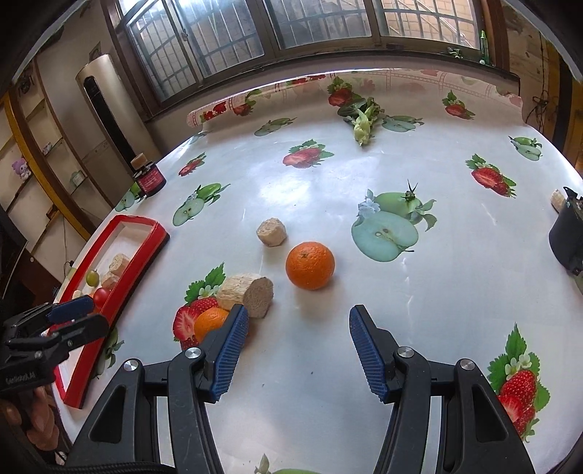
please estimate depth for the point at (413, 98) 35.4 cm from the camera.
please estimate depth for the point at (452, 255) 15.5 cm from the camera.
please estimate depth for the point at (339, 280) 17.2 cm from the camera.
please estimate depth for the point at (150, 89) 132.4 cm from the camera.
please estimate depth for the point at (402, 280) 15.7 cm from the camera.
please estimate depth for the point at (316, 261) 15.4 cm from the camera.
